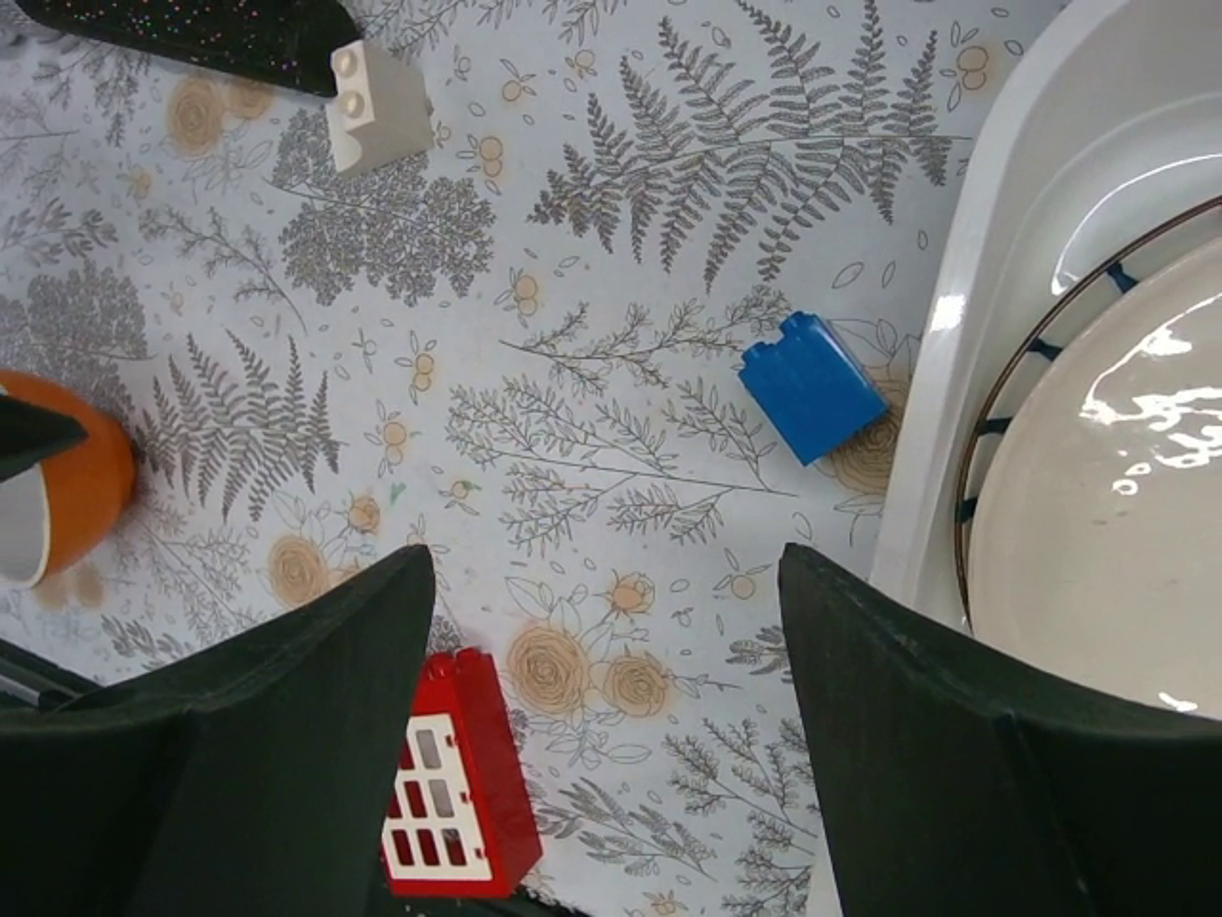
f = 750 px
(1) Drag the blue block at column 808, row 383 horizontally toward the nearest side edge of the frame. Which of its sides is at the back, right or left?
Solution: left
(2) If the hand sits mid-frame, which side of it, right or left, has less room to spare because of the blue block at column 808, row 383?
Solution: right
